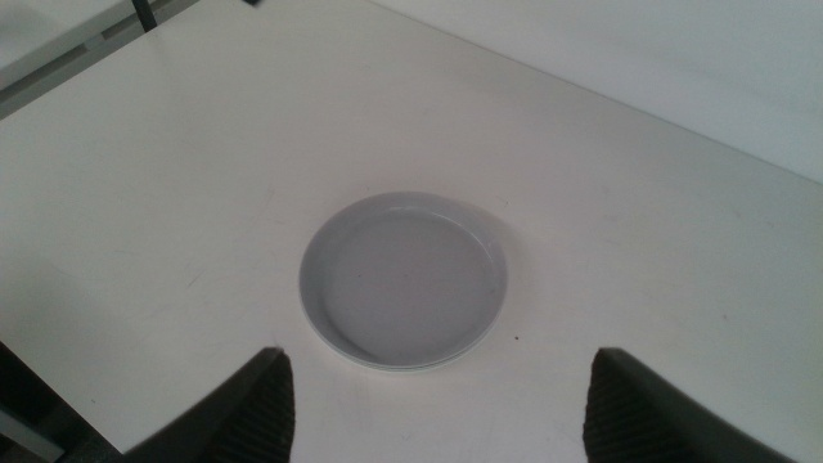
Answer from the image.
sideways move to the bowl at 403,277 (millimeters; count right as positive):
-14
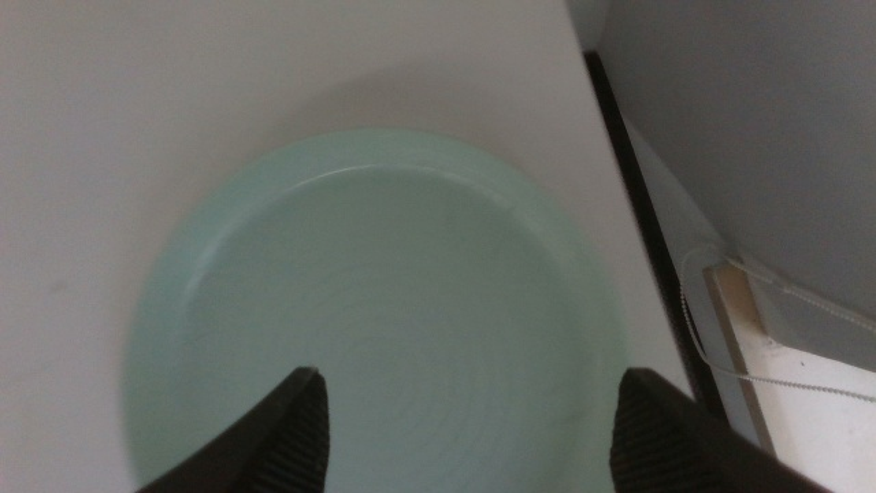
sideways move to the mint green bowl at 370,315 (millimeters; positive means right):
-32
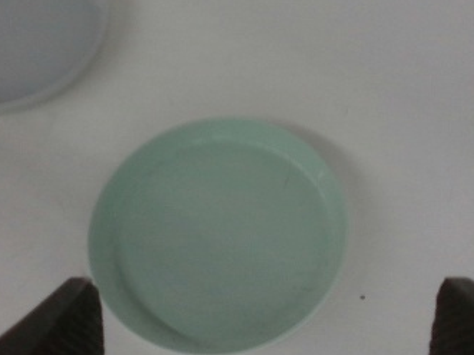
sideways move to the green bowl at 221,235 (millimeters; positive means right):
-15
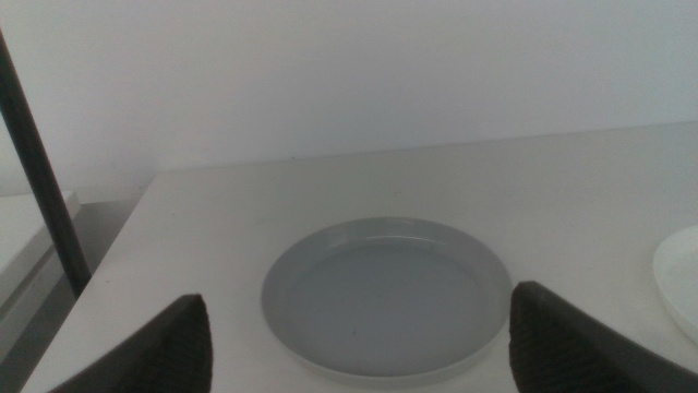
sideways move to the dark pole (millimeters; count right as positive):
-251
